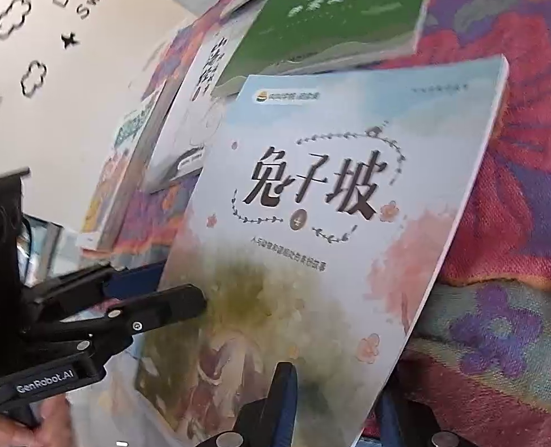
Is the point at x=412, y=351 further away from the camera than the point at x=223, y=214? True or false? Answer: false
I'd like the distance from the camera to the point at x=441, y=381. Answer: 9.2 centimetres
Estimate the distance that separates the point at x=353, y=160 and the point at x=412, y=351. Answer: 7.8 centimetres
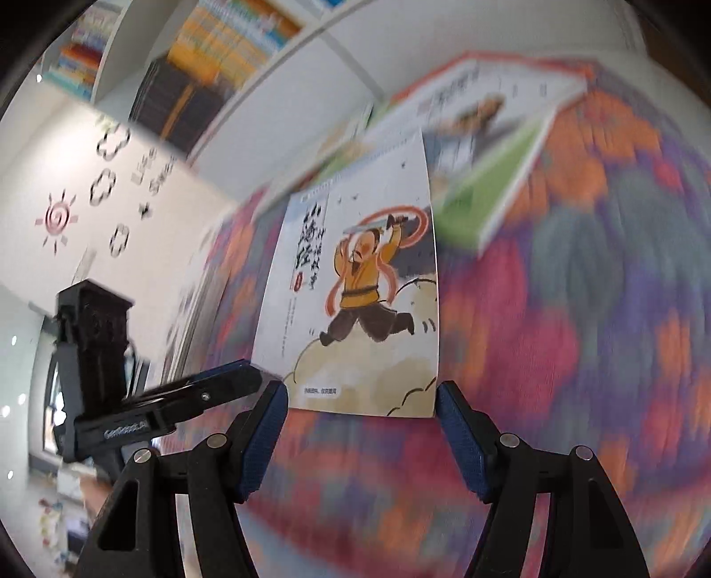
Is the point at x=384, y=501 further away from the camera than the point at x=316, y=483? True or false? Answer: false
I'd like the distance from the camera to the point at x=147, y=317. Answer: 128.0 centimetres
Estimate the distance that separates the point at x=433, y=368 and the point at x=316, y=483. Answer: 10.5 centimetres
